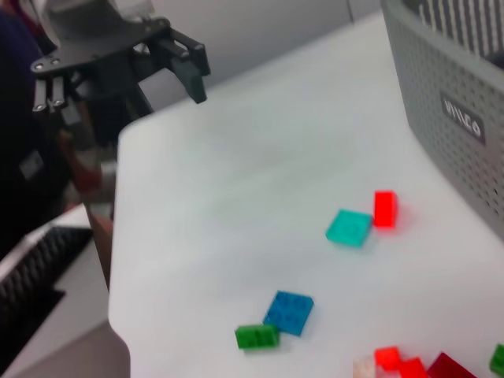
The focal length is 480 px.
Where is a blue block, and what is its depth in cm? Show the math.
Pixel: (289, 310)
Edge pixels: (280, 331), (295, 294)
Size in pixels = √((295 - 280)² + (331 - 294)²) = 40 px
True size ≈ 3.1 cm
Depth = focal length · true size / size in pixels = 480 · 3.1 / 40 = 37.2 cm
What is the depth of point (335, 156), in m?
0.508
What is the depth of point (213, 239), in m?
0.484
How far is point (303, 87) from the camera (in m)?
0.644
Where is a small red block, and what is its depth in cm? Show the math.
Pixel: (387, 358)
Edge pixels: (375, 361), (399, 357)
Size in pixels = √((399 - 375)² + (361 - 357)²) = 24 px
True size ≈ 1.6 cm
Depth = focal length · true size / size in pixels = 480 · 1.6 / 24 = 32.0 cm
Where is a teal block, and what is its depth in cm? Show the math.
Pixel: (350, 226)
Edge pixels: (332, 224), (369, 232)
Size in pixels = √((369 - 332)² + (232 - 224)²) = 38 px
True size ≈ 3.3 cm
Depth = focal length · true size / size in pixels = 480 · 3.3 / 38 = 41.7 cm
